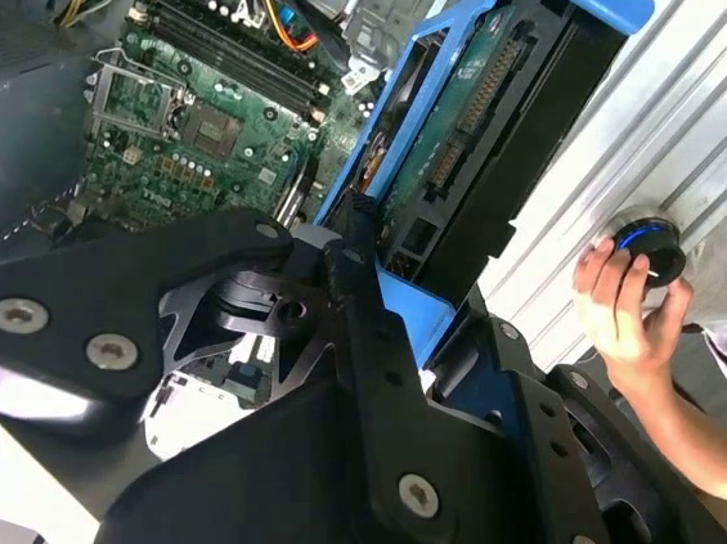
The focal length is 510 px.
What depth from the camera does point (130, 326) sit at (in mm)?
73

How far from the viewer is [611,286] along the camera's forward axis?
1.487 ft

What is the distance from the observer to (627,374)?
0.527 m

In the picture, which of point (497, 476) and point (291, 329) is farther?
point (291, 329)

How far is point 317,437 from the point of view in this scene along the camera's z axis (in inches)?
2.92

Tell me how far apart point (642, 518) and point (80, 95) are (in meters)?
0.441

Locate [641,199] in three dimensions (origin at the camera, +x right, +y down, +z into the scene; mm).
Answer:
(259, -67, 470)

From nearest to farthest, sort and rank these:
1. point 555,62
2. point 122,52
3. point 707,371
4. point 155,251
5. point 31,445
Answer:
point 31,445 < point 155,251 < point 555,62 < point 122,52 < point 707,371

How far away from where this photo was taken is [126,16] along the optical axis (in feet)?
1.293

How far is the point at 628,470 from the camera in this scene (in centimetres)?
9.8

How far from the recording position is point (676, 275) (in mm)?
448

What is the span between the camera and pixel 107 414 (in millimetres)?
63

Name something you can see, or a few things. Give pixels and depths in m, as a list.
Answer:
- round knob (646, 244): 0.442 m

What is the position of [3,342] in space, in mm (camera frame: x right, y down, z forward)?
(-44, 9, 62)

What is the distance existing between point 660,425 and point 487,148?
1.952ft

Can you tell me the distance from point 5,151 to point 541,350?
1.700 feet

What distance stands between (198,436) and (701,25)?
27.11 inches

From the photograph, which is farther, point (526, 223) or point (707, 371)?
point (707, 371)
